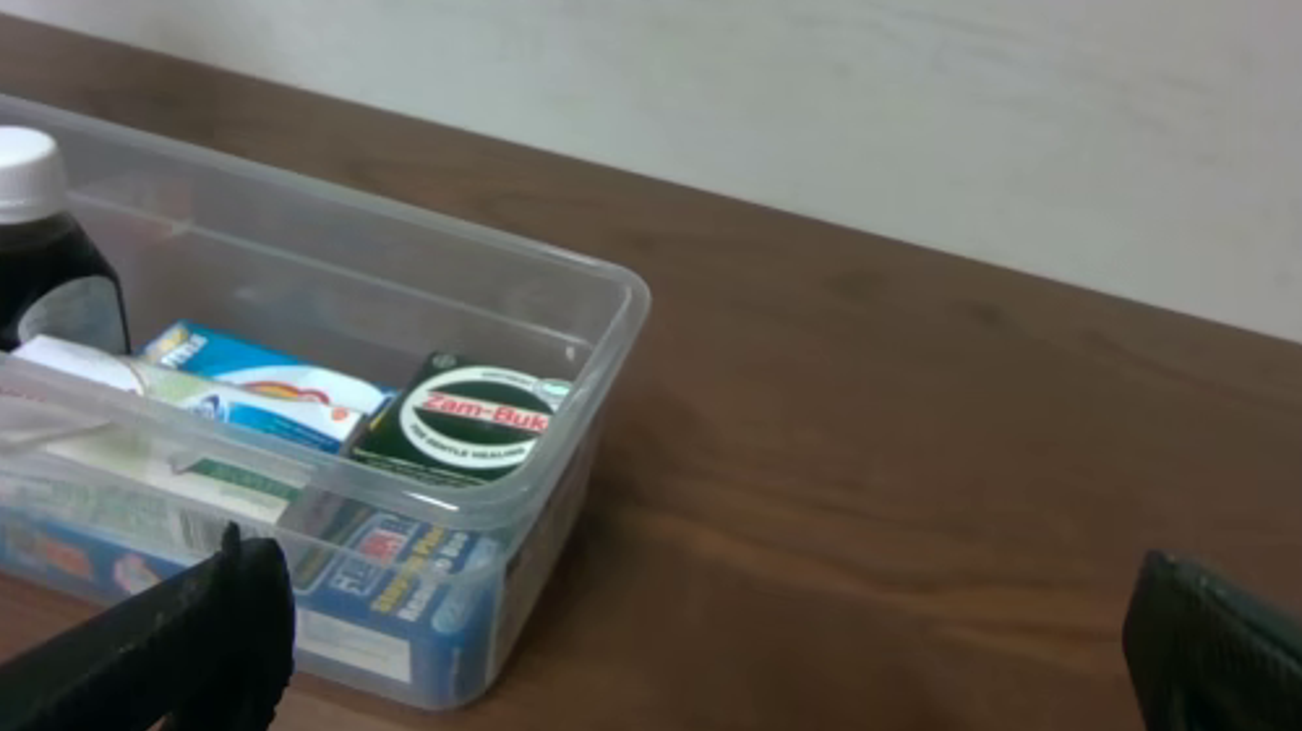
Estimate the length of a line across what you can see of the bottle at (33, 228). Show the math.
True size ~ 7.0 cm
Endpoints: (32, 131), (35, 332)
Size in the image = sqrt((35 - 32)**2 + (332 - 131)**2) = 201 px
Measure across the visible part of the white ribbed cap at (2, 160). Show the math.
True size ~ 3.2 cm
Endpoints: (2, 126), (2, 223)
Size in the image = 223 - 126 = 97 px
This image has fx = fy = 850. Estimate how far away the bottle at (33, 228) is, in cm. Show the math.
Distance from the camera = focal length * true size / size in the image = 850 * 7.0 / 201 = 29.6 cm
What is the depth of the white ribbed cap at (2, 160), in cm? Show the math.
Distance from the camera = focal length * true size / size in the image = 850 * 3.2 / 97 = 28.0 cm
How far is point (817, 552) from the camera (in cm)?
34.6
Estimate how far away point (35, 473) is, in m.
0.250
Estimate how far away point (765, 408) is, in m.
0.422
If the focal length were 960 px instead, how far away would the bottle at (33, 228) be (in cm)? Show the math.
Distance from the camera = focal length * true size / size in the image = 960 * 7.0 / 201 = 33.4 cm
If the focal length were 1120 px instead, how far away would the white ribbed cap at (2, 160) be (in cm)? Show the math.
Distance from the camera = focal length * true size / size in the image = 1120 * 3.2 / 97 = 36.9 cm
